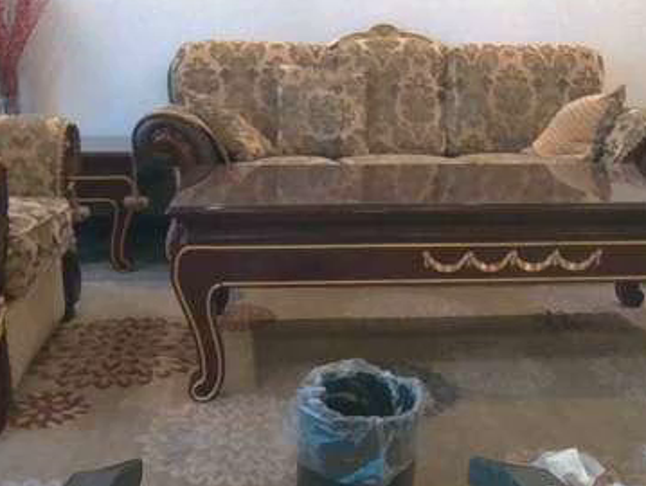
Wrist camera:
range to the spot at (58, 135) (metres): 2.20
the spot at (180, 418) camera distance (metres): 1.69
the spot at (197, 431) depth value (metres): 1.63
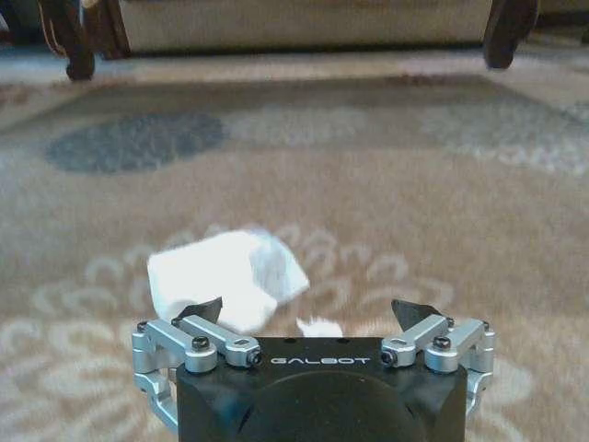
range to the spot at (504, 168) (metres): 0.58
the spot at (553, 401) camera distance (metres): 0.25
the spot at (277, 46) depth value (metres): 1.68
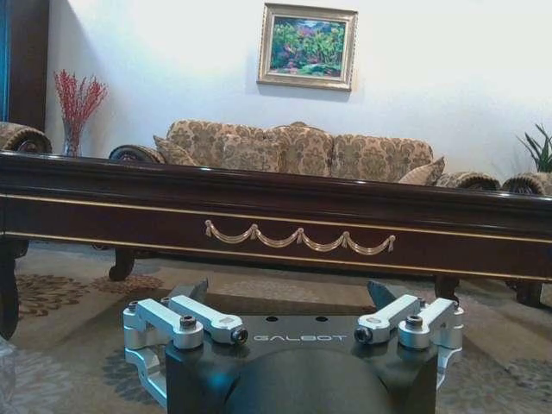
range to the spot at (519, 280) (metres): 0.81
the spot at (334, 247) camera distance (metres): 0.81
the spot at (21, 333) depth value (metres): 0.97
